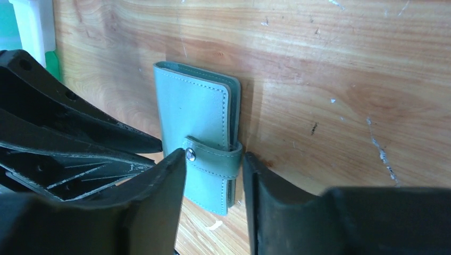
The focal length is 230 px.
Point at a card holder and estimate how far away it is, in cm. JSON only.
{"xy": [198, 92], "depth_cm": 13.7}
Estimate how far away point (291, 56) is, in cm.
10.9
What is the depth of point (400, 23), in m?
0.079
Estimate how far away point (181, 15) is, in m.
0.151
